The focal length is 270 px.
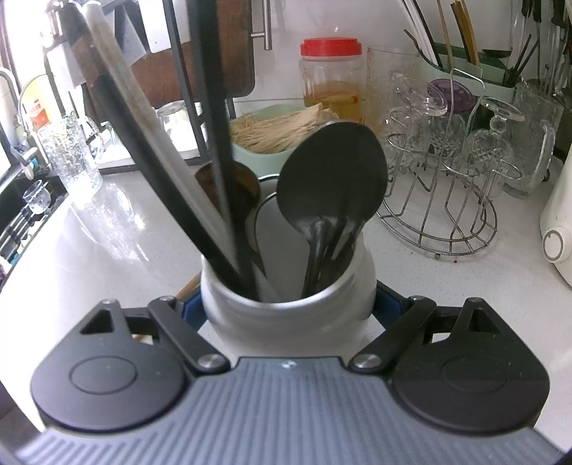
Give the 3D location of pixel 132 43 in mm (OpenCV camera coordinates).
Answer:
(-232, -262, 268)

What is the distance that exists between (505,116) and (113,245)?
1.749 ft

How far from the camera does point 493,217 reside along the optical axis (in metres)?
0.285

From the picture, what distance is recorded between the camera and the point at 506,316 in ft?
0.634

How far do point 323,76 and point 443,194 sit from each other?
240 millimetres

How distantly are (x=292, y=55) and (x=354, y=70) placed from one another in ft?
0.430

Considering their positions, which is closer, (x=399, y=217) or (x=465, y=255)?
(x=465, y=255)

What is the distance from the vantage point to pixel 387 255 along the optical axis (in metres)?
0.272

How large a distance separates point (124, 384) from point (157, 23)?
37.6cm

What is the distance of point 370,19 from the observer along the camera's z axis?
320 mm

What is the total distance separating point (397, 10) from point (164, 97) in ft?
1.378

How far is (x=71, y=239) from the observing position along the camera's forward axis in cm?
34.2

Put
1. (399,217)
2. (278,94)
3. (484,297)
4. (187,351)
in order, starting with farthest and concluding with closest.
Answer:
(278,94), (399,217), (484,297), (187,351)

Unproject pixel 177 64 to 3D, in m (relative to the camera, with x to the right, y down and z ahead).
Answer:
(-0.141, -0.197, 0.265)

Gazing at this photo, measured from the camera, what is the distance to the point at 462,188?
1.069 ft

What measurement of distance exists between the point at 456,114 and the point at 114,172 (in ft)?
1.884

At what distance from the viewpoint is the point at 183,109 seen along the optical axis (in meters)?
0.385

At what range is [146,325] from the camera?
2.88 inches

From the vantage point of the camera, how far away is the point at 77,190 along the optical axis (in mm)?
364

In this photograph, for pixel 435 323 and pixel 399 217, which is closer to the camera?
pixel 435 323

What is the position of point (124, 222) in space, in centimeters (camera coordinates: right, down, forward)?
(-25.9, 0.0, 35.5)

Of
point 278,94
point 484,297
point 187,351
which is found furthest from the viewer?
point 278,94

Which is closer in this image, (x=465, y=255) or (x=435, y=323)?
(x=435, y=323)
